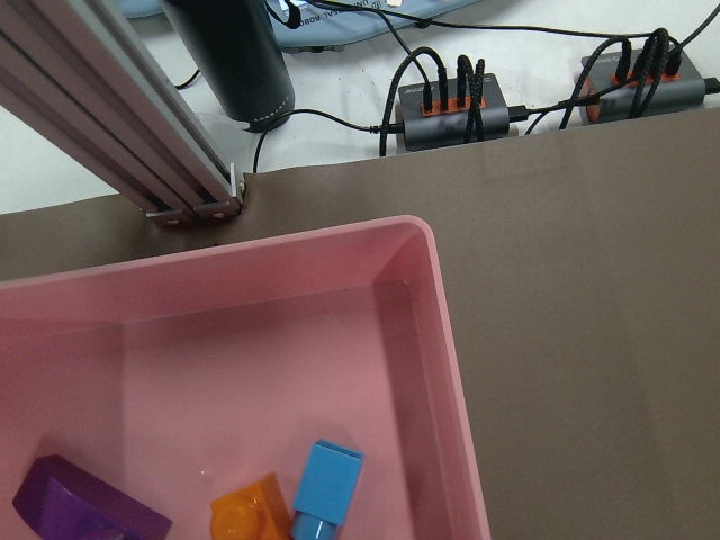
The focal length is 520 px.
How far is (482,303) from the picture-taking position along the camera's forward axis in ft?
1.167

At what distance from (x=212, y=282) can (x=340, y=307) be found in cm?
9.1

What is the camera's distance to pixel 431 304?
0.277 metres

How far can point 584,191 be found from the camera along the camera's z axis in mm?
370

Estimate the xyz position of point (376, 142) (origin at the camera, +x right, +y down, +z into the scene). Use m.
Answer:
(0.014, -0.123, 0.507)

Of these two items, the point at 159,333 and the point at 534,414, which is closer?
the point at 534,414

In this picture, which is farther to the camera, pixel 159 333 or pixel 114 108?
pixel 159 333

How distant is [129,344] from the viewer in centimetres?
36.5

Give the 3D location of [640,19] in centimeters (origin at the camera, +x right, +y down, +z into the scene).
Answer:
(28.0, -24.9, 51.9)

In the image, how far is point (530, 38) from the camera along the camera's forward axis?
525 millimetres

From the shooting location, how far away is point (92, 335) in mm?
369

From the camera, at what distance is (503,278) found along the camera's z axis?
359 mm

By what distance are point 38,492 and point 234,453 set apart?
0.117 metres

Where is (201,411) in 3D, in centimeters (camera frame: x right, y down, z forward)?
(-10.7, 9.6, 35.0)

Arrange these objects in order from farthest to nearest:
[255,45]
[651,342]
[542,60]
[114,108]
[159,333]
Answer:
1. [542,60]
2. [255,45]
3. [159,333]
4. [651,342]
5. [114,108]

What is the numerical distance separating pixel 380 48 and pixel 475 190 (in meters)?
0.242

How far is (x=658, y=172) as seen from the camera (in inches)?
14.55

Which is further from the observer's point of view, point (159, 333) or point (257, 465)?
point (159, 333)

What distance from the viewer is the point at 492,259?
1.189 ft

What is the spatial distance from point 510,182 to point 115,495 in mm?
338

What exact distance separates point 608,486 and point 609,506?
1.2 cm

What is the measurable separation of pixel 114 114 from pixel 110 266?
7.8 cm

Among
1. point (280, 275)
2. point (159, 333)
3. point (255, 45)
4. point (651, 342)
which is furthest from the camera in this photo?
point (255, 45)
